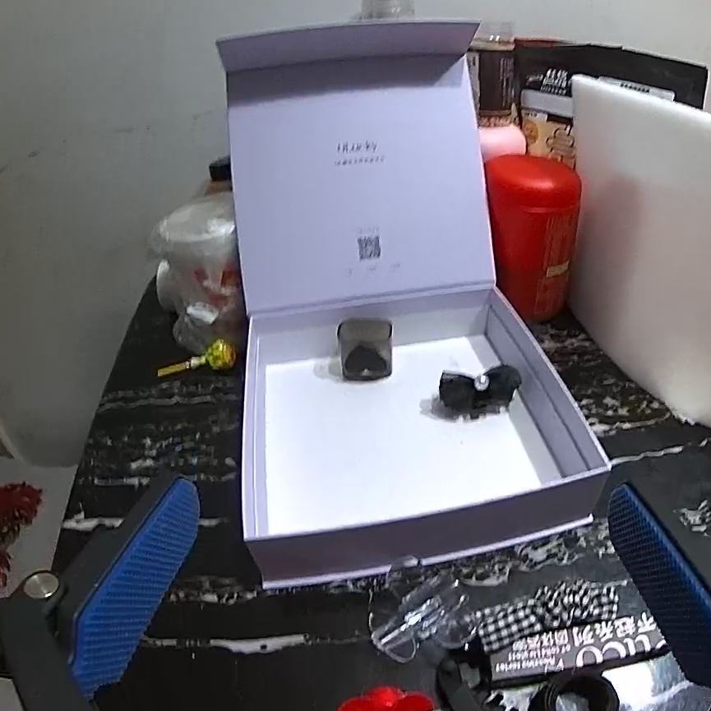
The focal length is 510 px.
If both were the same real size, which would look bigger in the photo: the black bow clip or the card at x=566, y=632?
The card.

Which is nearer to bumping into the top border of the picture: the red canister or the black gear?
The red canister.

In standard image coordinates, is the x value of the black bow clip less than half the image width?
No.

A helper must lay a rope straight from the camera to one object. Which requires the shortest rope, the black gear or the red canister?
The black gear.

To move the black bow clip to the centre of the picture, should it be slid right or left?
Left.

